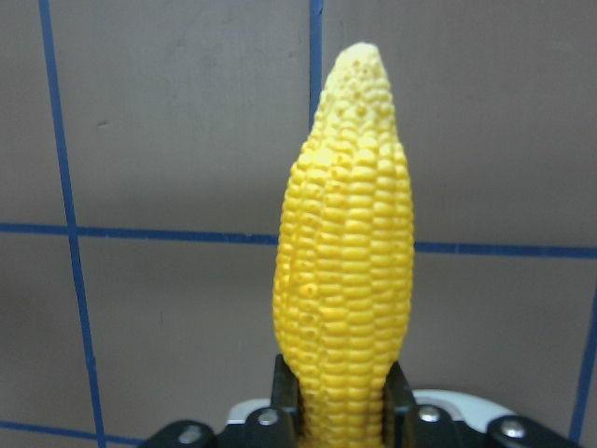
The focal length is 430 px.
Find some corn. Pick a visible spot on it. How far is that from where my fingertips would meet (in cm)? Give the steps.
Where the fingertips would meet: pixel (334, 380), depth ≈ 16.0 cm
Corn: pixel (342, 279), depth ≈ 13.4 cm
Forward = object depth - fingertip depth = 13.4 - 16.0 = -2.6 cm
Right of the fingertips ≈ 0.1 cm
Down from the fingertips ≈ -4.1 cm
Straight-line distance = √(forward² + right² + down²) = √((-2.6)² + 0.1² + (-4.1)²) = 4.9 cm
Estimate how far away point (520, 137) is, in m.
0.32
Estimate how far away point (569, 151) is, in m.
0.32
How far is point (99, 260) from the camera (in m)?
0.41
